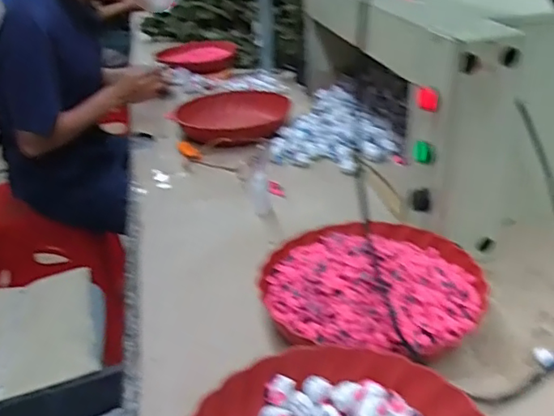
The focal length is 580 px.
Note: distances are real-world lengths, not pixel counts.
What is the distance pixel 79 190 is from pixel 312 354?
3.964ft

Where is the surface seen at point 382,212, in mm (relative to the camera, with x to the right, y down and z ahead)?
(152, 6, 831)

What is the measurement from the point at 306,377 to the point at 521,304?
28.0 centimetres

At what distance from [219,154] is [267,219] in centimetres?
27.6

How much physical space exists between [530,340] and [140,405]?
0.404 meters

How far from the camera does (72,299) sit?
1.068m

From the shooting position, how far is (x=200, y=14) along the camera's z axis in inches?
81.34

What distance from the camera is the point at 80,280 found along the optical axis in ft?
3.679

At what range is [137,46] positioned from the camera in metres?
2.292

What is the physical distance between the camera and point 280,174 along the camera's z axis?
1.030 meters

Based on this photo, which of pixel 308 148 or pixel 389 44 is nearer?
pixel 389 44

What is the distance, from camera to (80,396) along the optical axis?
32.71 inches

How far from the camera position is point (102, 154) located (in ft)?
5.023

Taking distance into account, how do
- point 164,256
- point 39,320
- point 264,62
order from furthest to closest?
point 264,62
point 39,320
point 164,256

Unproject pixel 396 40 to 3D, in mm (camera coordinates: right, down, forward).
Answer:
(154, -216, 743)

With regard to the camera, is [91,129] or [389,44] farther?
[91,129]

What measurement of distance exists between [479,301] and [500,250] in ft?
0.453

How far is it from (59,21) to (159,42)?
1.082 metres

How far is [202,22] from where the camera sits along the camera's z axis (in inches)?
80.89

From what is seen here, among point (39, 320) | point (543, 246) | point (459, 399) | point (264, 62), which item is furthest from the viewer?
point (264, 62)

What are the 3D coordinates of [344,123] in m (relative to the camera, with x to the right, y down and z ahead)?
(0.133, -0.165, 1.135)

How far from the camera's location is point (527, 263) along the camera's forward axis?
2.320ft

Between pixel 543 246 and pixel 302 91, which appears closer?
pixel 543 246
